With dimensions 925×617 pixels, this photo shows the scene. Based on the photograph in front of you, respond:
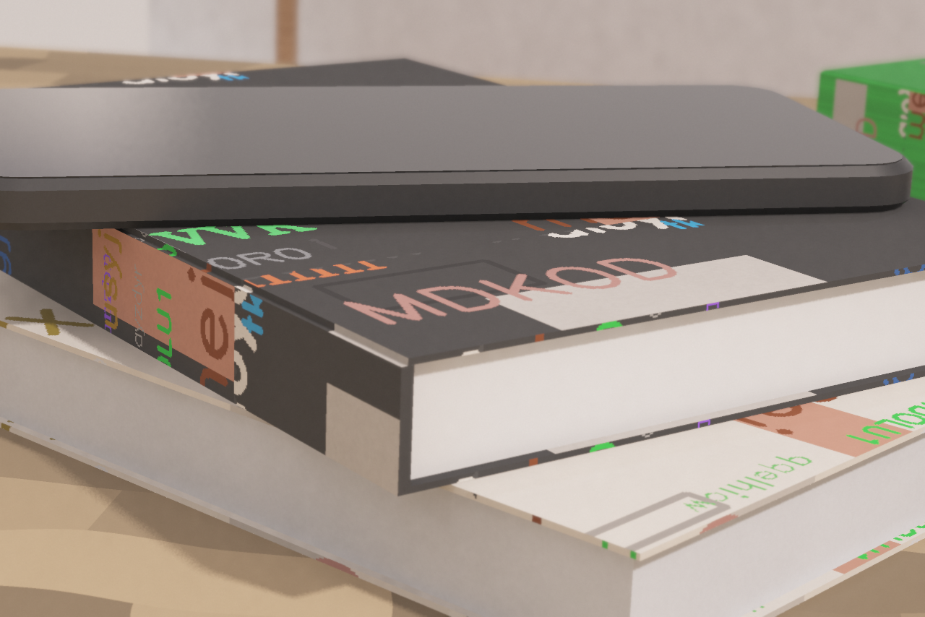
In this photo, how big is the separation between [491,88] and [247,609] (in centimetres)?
15.3

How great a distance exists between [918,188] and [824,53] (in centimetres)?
372.0

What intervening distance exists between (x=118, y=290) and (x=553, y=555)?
0.314 ft

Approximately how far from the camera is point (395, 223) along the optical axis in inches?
12.86

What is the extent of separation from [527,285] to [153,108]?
0.101 m

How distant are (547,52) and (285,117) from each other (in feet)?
14.244

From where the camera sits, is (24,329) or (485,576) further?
(24,329)

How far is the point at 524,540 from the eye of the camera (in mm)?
265

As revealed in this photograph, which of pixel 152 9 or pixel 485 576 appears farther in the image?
pixel 152 9

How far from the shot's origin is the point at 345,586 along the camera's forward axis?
0.282 meters

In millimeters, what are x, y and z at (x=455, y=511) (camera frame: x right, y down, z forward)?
(-1, 27, 272)

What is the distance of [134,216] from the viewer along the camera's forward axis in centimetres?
31.5

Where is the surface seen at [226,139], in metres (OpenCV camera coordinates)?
(-0.039, -0.028, 0.343)

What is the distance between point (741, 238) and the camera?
325 millimetres

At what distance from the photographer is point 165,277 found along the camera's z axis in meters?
0.309

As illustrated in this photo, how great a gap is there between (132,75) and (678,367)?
391 mm

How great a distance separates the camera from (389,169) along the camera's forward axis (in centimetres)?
32.6

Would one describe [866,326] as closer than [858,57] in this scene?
Yes

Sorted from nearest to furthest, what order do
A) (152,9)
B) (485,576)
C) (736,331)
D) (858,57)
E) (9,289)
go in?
(485,576) < (736,331) < (9,289) < (858,57) < (152,9)

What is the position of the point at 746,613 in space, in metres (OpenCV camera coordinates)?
(0.038, 0.041, 0.276)

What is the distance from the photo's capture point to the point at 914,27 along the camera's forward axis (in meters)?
4.003

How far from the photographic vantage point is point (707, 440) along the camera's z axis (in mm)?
290

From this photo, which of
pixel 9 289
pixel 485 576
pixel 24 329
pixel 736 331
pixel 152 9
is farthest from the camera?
pixel 152 9
